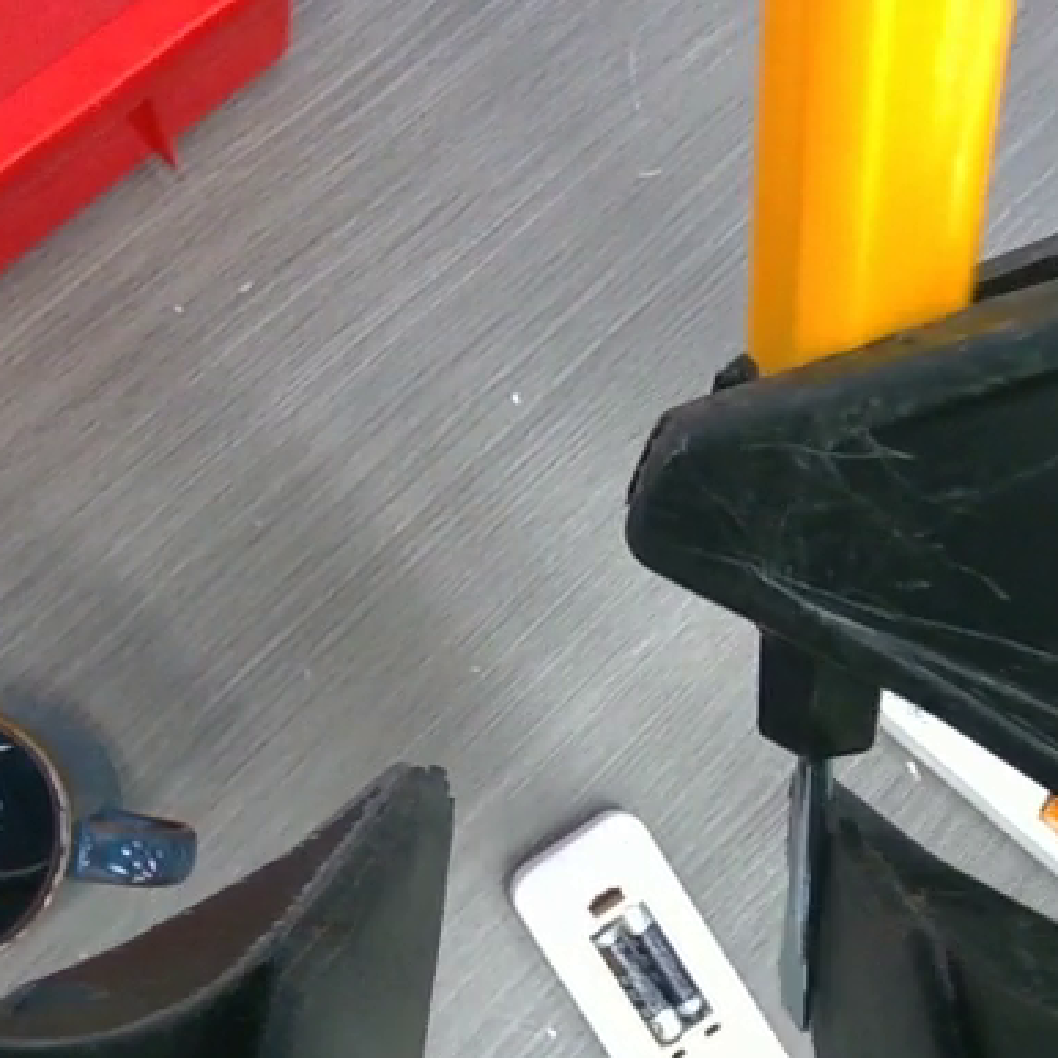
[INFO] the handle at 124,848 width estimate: 1.6 cm
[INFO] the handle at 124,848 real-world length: 2.8 cm
